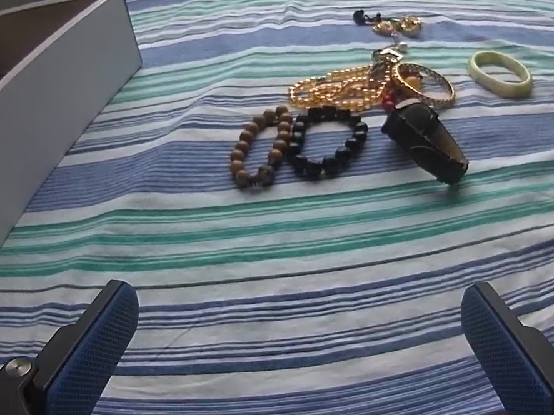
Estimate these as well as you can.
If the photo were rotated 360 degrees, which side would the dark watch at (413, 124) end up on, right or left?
Right.
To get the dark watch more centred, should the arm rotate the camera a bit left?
No.
